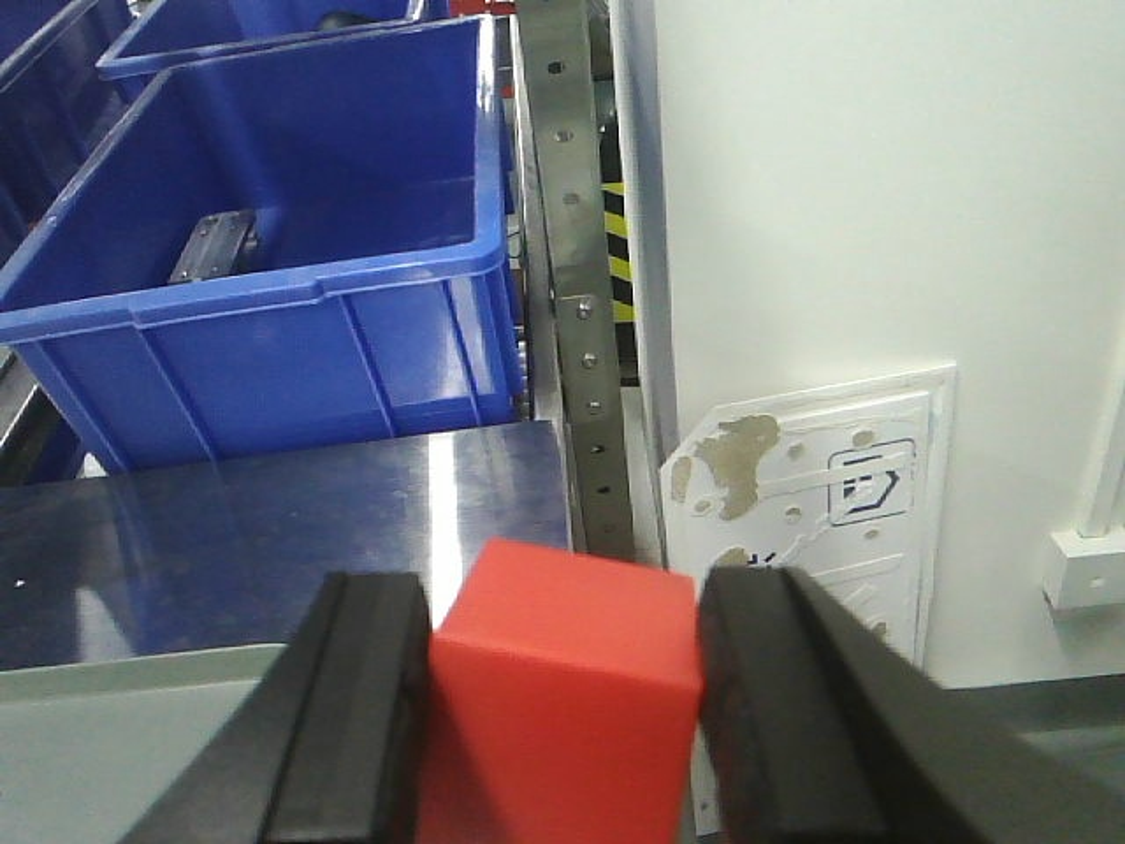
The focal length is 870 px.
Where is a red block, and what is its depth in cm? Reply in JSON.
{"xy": [568, 677], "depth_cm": 9.2}
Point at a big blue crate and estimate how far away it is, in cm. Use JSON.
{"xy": [370, 333], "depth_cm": 61.1}
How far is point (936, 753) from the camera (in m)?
0.071
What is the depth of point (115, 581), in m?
0.564
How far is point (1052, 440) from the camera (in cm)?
96.1
